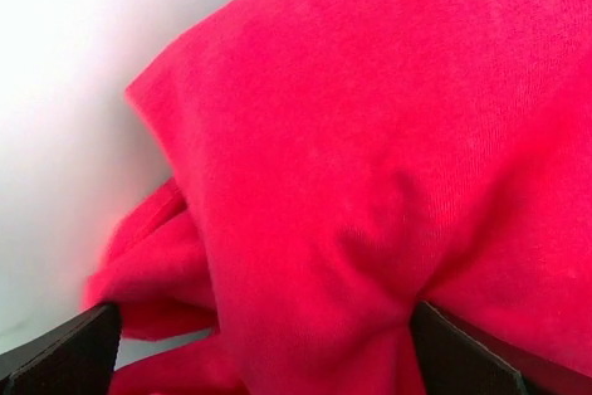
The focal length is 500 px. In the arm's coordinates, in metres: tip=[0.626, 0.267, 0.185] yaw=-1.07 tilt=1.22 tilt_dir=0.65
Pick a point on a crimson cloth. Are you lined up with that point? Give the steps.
Crimson cloth: pixel (396, 130)
Where the gripper would land if lowered vertically: (265, 318)
Offset right in the image ~ 0.047 m
Offset up in the image ~ 0.034 m
Image right, in the arm's axes = (cos(yaw), sin(yaw)) = (cos(-1.07), sin(-1.07)) = (0.480, -0.877)
Image up, in the arm's axes = (-sin(yaw), cos(yaw)) = (0.877, 0.480)
Move = offset right * image right + offset up * image up = 0.047 * (0.480, -0.877) + 0.034 * (0.877, 0.480) = (0.052, -0.025) m
Target = tip + move = (0.626, 0.267) + (0.052, -0.025) = (0.678, 0.242) m
Distance to move = sqrt(0.052**2 + (-0.025)**2) = 0.058 m
Lined up (within 0.02 m)? 0.058 >= 0.02, so no
